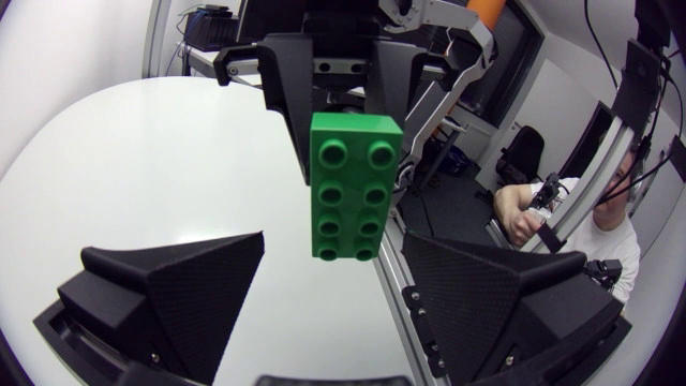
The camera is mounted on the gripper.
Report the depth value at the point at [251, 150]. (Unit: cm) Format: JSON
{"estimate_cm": 53.6}
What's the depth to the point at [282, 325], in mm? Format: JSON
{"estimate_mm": 270}
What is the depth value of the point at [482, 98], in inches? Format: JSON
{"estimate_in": 115.8}
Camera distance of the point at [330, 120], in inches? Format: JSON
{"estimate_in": 3.3}
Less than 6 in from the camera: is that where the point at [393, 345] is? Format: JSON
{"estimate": false}
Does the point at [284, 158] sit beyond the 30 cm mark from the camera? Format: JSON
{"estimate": true}
